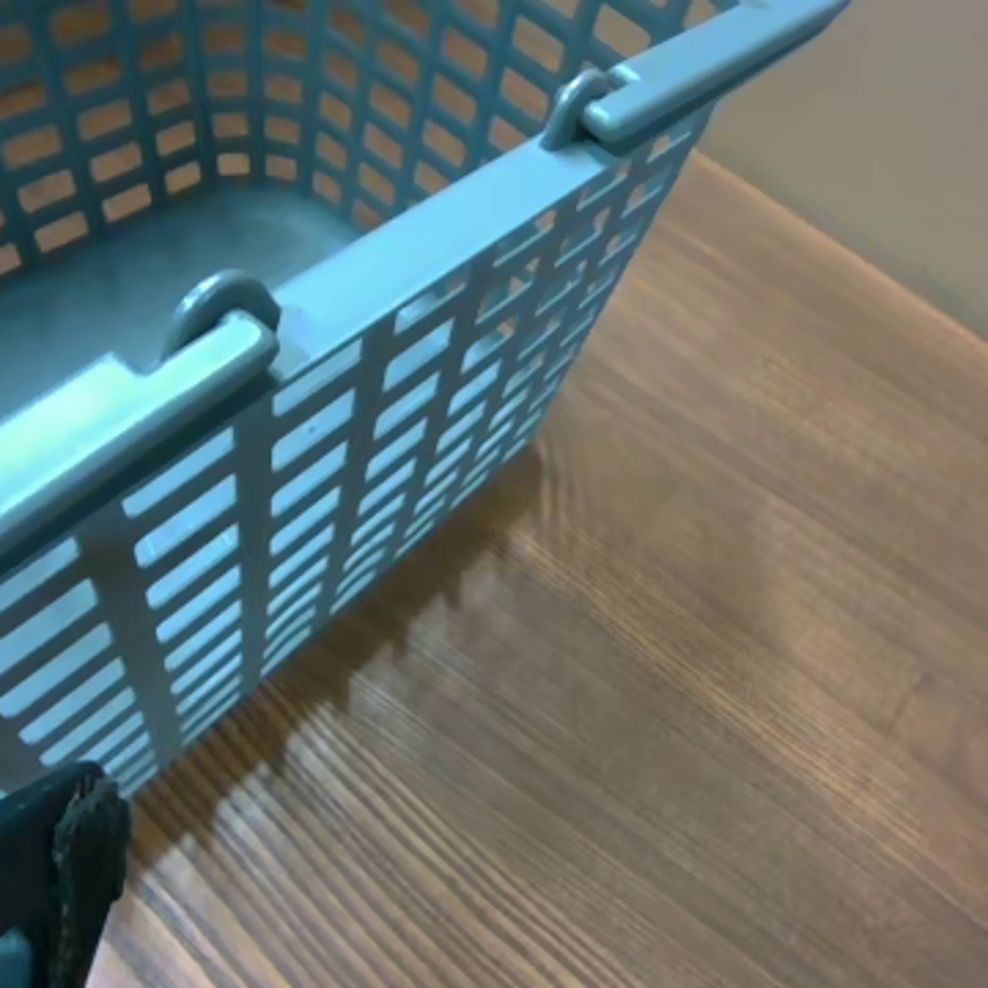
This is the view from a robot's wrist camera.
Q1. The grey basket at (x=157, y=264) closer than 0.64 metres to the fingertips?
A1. Yes.

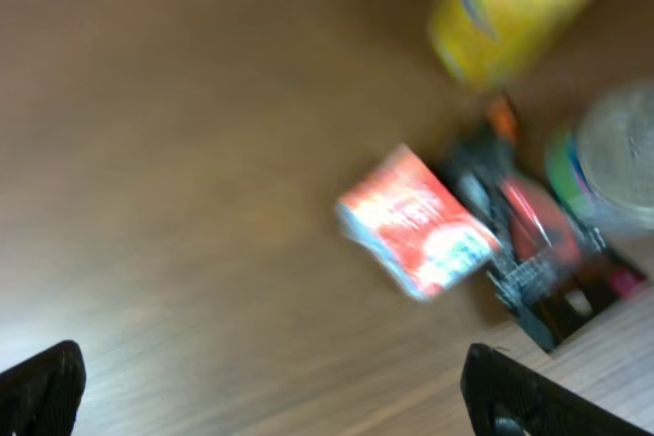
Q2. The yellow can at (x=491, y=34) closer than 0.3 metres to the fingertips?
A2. Yes.

